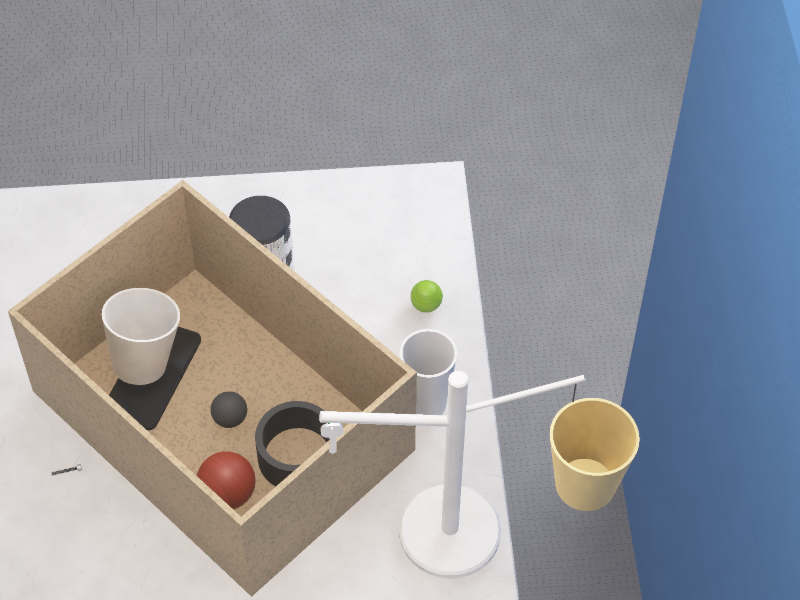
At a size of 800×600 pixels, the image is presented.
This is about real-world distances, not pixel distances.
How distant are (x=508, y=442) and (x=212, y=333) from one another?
36.23 inches

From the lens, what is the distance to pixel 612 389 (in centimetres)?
303.2

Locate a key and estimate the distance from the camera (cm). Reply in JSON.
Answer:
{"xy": [332, 433], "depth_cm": 180.7}

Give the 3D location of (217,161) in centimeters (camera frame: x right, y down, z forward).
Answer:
(-33.7, -25.6, 330.9)

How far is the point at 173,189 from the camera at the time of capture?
2.08 m

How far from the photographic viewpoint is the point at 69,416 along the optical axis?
207.4cm

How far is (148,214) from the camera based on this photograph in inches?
81.50

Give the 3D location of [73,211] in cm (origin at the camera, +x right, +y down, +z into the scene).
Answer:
(-41.5, -11.3, 228.0)

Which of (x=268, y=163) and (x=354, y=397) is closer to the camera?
(x=354, y=397)

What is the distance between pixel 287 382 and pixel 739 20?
66.9 cm

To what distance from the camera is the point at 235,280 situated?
7.051 ft

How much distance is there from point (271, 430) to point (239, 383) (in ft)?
0.29

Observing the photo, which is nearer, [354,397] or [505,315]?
[354,397]

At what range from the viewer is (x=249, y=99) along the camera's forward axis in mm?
3395

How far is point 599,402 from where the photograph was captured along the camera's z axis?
1812mm

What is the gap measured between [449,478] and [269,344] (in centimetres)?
36.3

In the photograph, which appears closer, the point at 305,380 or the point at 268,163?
the point at 305,380

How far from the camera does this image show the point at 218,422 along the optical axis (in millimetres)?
2074
